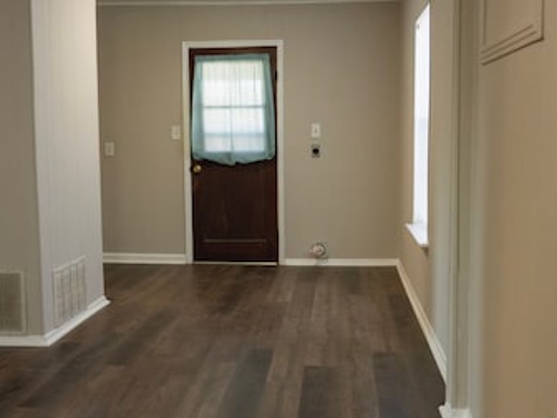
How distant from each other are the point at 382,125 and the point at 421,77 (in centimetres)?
140

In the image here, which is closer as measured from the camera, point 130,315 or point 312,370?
point 312,370

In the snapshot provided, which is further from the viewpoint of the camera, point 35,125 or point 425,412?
point 35,125

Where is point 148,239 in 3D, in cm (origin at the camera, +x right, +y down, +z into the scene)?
(-129, 30, 650)

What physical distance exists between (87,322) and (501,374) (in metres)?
3.01

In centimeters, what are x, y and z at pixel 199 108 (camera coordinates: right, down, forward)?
(-76, -97, 627)

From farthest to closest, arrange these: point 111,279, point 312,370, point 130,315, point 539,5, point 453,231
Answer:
point 111,279
point 130,315
point 312,370
point 453,231
point 539,5

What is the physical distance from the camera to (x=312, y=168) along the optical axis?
6.25m

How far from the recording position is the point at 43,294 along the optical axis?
153 inches

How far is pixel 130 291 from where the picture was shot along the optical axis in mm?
5300

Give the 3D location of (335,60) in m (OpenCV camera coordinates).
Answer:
(0.54, -1.40, 6.12)

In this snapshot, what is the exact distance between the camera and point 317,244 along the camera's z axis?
248 inches

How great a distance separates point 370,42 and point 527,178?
4467mm

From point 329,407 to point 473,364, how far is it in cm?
72

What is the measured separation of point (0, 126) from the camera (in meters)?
3.78

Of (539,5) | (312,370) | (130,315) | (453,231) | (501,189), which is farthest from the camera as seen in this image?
(130,315)

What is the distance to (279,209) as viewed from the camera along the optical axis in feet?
20.7

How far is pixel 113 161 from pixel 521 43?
511 cm

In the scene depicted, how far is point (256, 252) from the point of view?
6.40 metres

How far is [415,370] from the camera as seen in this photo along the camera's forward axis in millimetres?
3475

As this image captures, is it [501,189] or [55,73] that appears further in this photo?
[55,73]

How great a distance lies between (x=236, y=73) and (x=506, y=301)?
453 centimetres

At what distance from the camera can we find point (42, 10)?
3.83m
